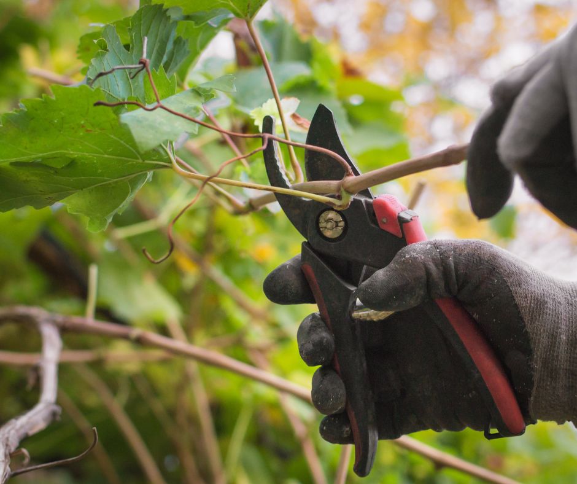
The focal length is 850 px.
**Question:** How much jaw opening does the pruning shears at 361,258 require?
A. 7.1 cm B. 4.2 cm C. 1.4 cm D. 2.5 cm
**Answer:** A

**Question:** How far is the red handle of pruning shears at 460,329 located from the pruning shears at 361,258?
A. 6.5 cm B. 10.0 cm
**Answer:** A

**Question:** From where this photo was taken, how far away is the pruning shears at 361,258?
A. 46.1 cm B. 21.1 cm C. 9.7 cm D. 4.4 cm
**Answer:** A

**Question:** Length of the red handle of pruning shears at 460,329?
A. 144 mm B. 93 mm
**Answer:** A

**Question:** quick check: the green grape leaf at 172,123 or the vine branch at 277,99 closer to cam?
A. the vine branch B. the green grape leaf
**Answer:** B

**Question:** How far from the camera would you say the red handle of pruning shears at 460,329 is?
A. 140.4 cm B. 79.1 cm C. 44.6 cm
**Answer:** C

